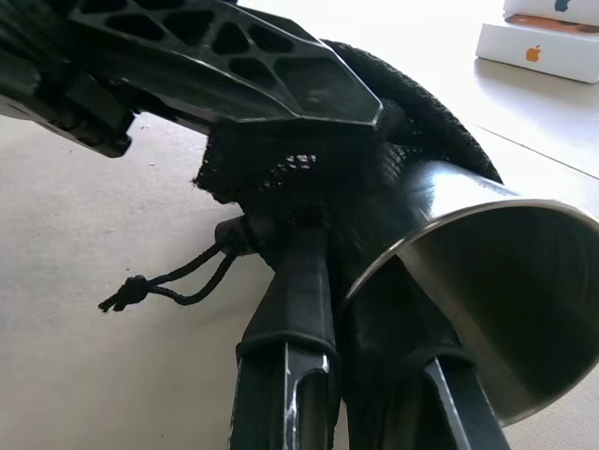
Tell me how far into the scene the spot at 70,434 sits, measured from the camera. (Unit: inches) The depth is 4.6 in.
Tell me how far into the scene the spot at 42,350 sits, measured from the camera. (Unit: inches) The depth is 5.6 in.
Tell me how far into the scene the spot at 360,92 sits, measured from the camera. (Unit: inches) The depth is 2.9 in.
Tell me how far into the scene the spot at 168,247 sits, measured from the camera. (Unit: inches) The depth is 6.9 in.
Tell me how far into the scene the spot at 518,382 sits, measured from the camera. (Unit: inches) The depth is 3.8 in.
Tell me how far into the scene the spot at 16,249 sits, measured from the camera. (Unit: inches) The depth is 7.3 in.
